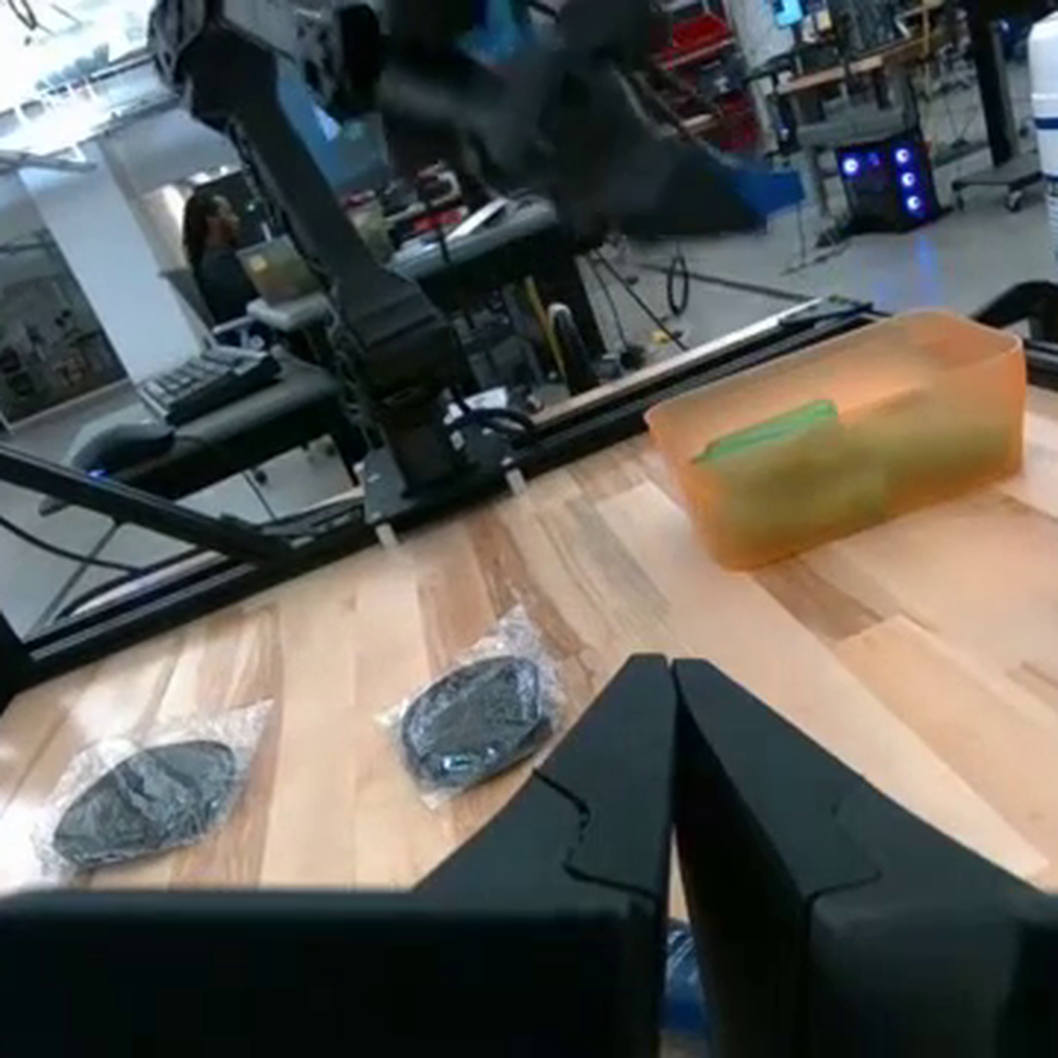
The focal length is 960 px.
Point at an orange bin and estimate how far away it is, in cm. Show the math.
Location: (862, 427)
Opposite edges: (682, 493), (1024, 369)
Apparent size = √((1024 - 682)² + (493 - 369)²) = 364 px
Physical size ≈ 18.1 cm
Distance = focal length · physical size / apparent size = 960 · 18.1 / 364 = 47.7 cm
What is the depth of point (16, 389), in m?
4.584
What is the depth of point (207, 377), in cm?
120.9
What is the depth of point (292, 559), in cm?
74.1
